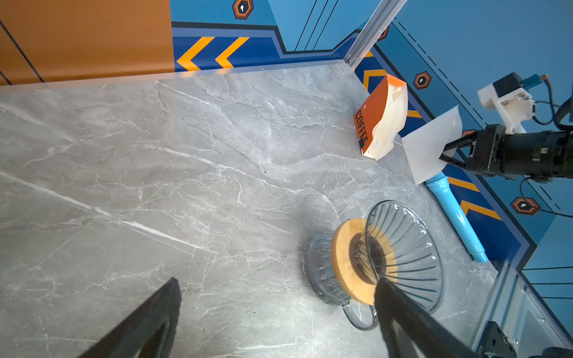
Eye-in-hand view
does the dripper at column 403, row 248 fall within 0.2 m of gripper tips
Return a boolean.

False

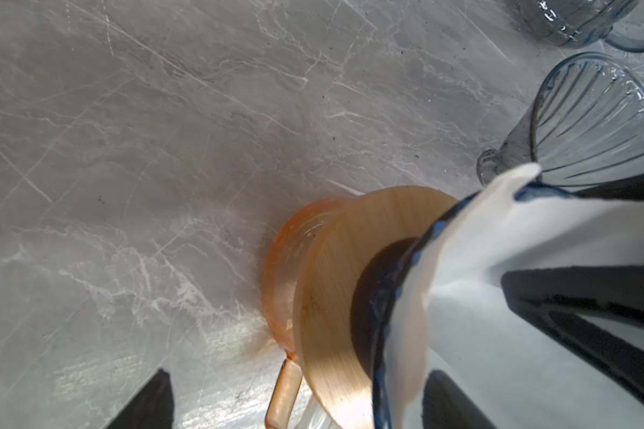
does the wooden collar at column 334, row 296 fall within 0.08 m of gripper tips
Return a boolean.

True

